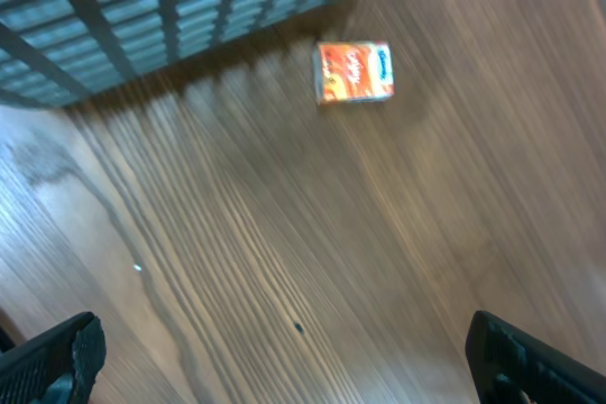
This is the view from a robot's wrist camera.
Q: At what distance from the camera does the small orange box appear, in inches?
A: approx. 13.6 in
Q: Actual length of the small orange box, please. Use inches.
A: approx. 3.0 in
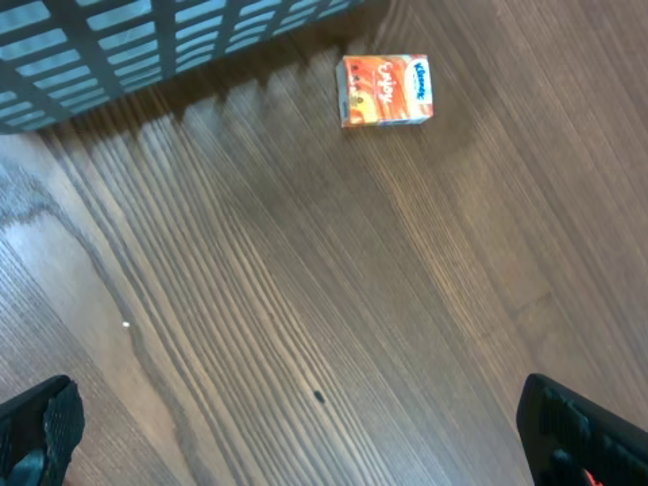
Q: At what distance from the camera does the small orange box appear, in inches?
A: approx. 13.6 in
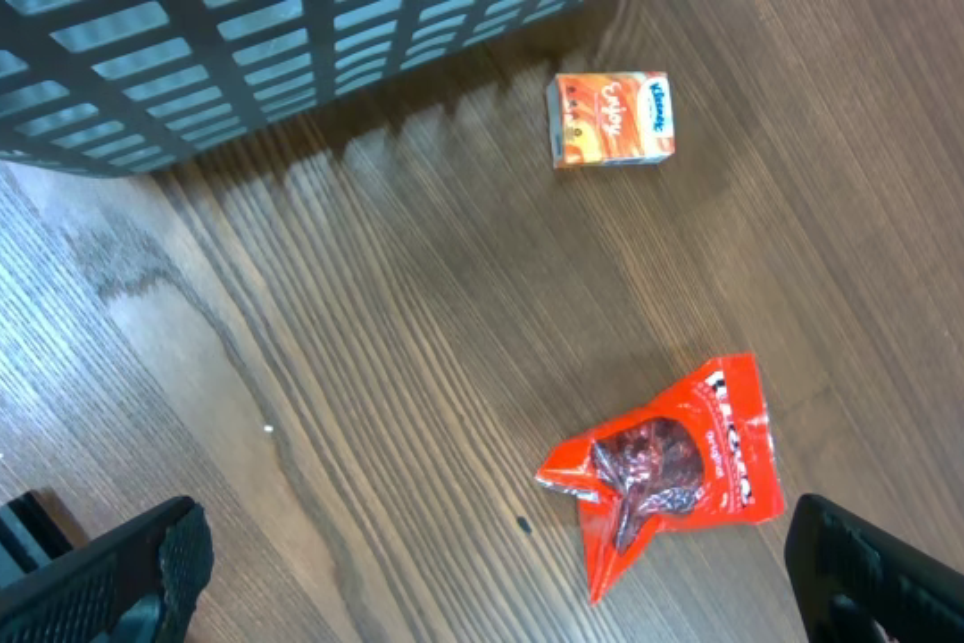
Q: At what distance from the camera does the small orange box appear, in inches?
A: approx. 13.6 in
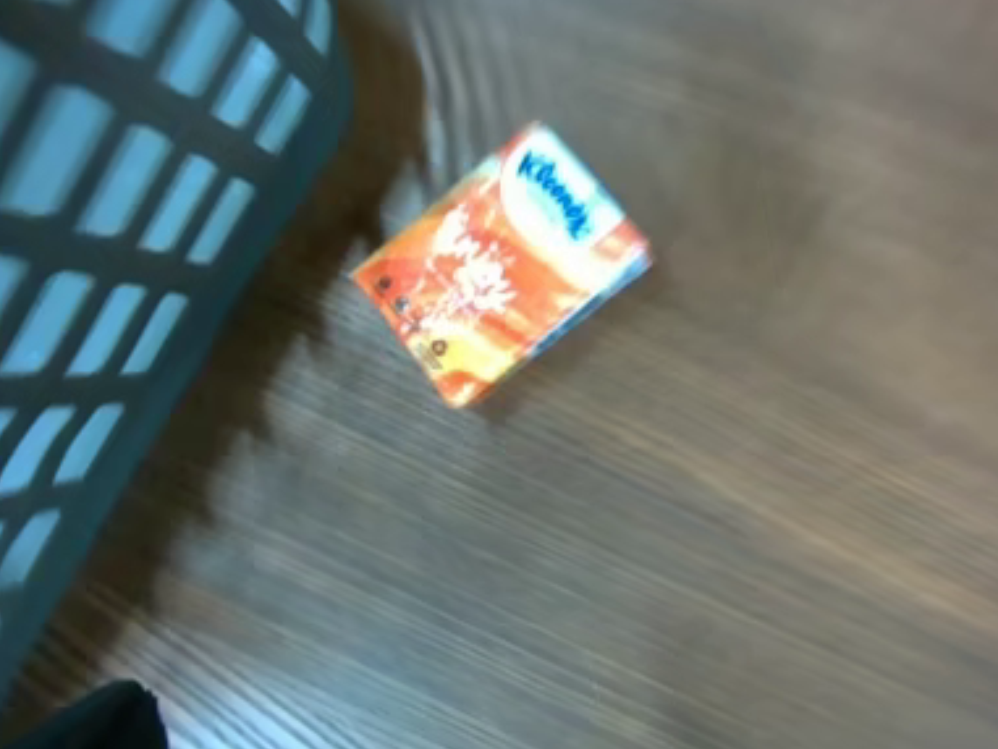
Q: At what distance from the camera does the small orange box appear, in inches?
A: approx. 9.6 in
